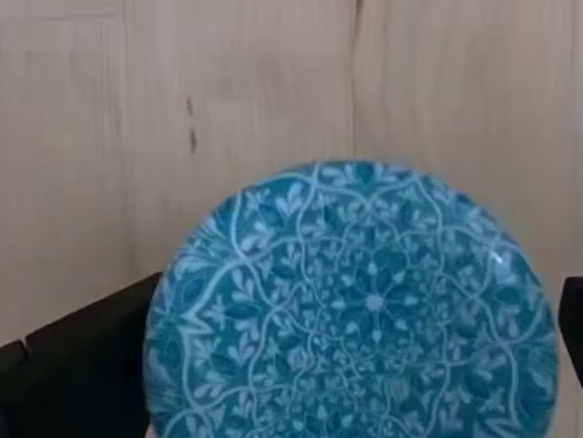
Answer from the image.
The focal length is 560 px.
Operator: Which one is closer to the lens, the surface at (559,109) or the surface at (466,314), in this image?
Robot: the surface at (466,314)
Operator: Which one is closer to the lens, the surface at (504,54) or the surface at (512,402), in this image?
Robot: the surface at (512,402)
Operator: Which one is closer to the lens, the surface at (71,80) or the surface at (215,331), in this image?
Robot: the surface at (215,331)
